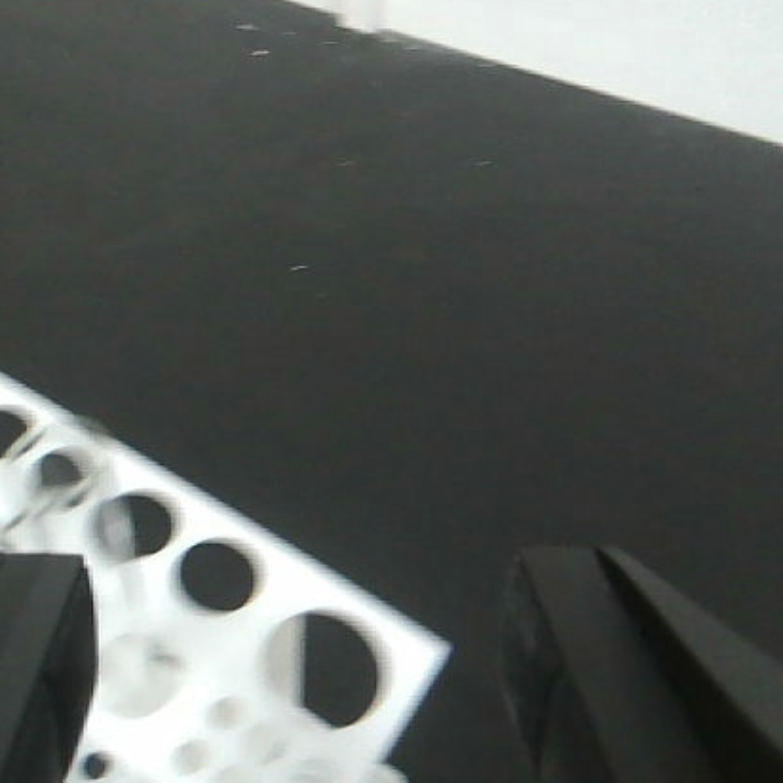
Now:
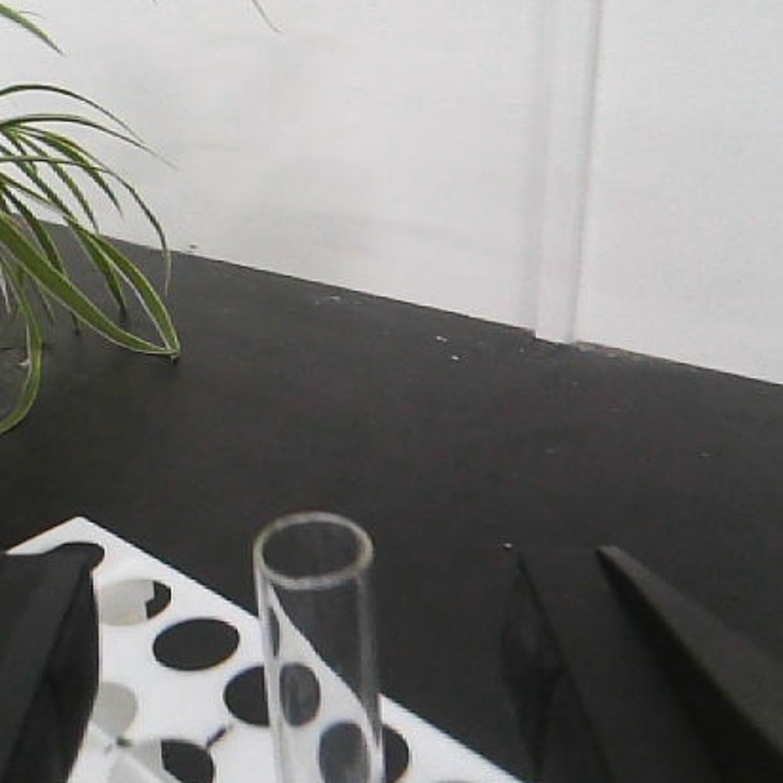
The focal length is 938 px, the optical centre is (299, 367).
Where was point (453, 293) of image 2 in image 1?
out of view
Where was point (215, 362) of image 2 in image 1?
[7, 57]
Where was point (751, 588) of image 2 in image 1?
[499, 297]
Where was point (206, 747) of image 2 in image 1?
[11, 528]
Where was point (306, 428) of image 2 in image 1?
[109, 141]
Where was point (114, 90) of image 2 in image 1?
out of view
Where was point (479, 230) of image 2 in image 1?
out of view
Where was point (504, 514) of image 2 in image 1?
[297, 233]
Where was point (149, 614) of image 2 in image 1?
out of view
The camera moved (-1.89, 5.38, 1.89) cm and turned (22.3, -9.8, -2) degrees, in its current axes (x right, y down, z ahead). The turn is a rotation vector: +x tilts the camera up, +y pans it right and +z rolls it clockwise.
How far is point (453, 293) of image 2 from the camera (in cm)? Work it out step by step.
Same point in image 1: out of view, so can't triangulate
Depth ≈ 76.7 cm
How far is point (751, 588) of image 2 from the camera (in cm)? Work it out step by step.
Same point in image 1: (499, 297)
Lens distortion: small
Corrected for the turn = (499, 297) rotated by (-22.3, 9.8, 2) degrees = (688, 691)
Disparity in y = 691 - 588 = 103 px
Pixels from centre = 691 - 367 = 324 px
Depth = (focal length × move down - pixels from centre × move ahead) / disparity = (938 × 5.38 - 324 × 1.89) / 103 = (5046.44 - 612.36) / 103 = 4434.08 / 103 = 43.0 cm
